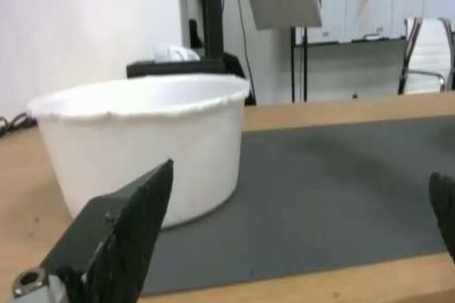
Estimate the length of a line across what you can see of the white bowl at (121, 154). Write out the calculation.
True size ~ 18.1 cm
Edges: (50, 159), (240, 146)
Size in the image = sqrt((240 - 50)**2 + (159 - 146)**2) = 190 px
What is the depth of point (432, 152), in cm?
49.3
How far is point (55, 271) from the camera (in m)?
0.077
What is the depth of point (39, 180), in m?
0.449
